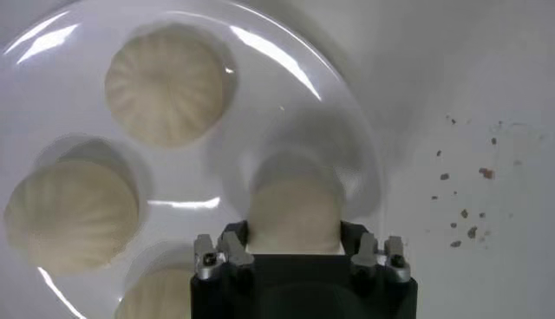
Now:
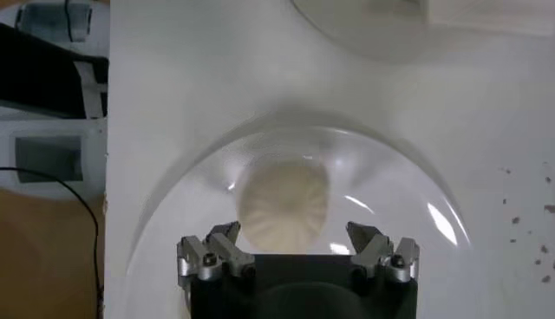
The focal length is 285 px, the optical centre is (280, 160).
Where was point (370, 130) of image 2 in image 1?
[303, 35]
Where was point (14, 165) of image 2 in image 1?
out of view
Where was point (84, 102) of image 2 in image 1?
out of view
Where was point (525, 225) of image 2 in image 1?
[452, 184]
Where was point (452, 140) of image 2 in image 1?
[398, 71]
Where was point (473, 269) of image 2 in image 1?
[379, 216]
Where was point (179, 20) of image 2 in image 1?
out of view
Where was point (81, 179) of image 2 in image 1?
hidden
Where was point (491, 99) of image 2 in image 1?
[457, 31]
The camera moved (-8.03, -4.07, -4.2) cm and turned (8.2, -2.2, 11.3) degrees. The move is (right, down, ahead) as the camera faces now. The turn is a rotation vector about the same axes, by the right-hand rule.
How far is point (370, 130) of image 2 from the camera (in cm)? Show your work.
In image 1: (303, 35)
Lens distortion: small
With the camera's turn undone = (303, 35) rotated by (-8.2, 2.2, -11.3) degrees = (293, 78)
Disparity in x = 293 - 370 = -77 px
Pixels from centre = 293 - 280 = 13 px
Depth = (focal length * move right - pixels from centre * move ahead) / disparity = (285 * (-8.03) - 13 * (-4.2)) / (-77) = (-2288.55 - (-54.6)) / (-77) = -2233.95 / (-77) = 29.0 cm
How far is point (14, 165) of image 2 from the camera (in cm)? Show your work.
In image 1: out of view, so can't triangulate
Estimated depth ~ 75.9 cm
